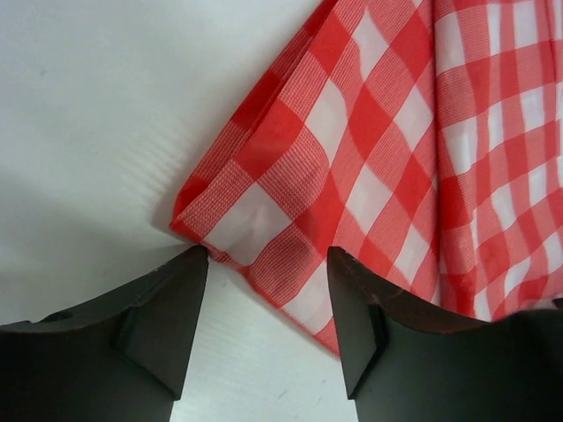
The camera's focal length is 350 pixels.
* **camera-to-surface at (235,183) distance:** 14.4 cm
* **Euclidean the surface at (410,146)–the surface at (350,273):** 13.9 cm
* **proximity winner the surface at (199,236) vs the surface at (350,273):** the surface at (350,273)
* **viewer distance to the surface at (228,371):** 16.2 cm
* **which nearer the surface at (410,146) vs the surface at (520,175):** the surface at (410,146)
